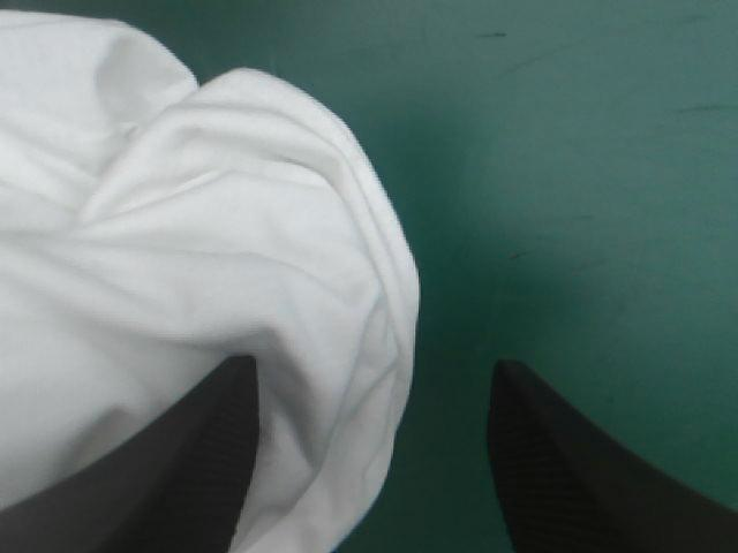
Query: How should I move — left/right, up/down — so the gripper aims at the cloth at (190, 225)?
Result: Left 3.9 centimeters, up 3.5 centimeters.
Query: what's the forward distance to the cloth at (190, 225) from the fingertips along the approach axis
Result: 1.2 centimeters.
